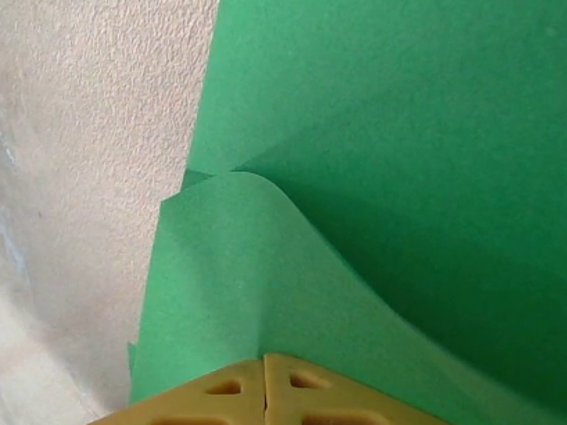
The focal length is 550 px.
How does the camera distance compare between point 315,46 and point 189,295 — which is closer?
point 315,46

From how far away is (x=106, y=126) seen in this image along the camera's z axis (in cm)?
9.9

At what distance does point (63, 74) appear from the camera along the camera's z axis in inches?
4.01

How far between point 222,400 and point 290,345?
0.015 metres

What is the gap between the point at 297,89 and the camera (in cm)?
6.6

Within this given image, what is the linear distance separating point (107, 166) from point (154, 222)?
0.050ft

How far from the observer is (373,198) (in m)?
0.066

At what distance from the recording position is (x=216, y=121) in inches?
3.07

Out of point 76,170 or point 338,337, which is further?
point 76,170

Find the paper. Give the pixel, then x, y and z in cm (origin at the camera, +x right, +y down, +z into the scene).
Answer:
[478,92], at (1.9, -1.2, 5.3)

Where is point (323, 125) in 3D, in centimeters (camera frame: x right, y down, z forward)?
(0.5, -1.1, 6.6)

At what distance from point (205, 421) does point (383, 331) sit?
0.086 feet

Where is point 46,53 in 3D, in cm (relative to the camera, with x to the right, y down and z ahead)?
(-4.6, -3.1, 10.3)

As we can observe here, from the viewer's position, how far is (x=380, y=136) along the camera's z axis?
6.2 centimetres

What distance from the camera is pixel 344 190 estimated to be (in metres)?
0.068

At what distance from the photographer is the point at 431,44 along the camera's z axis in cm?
5.4

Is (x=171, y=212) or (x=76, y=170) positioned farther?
(x=76, y=170)
